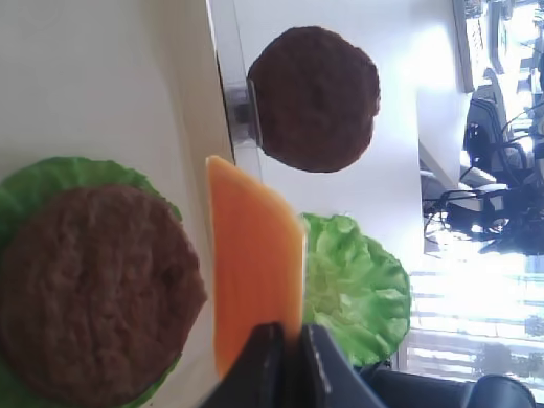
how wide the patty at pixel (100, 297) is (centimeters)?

8.4 cm

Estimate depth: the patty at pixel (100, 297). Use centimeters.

19.8 cm

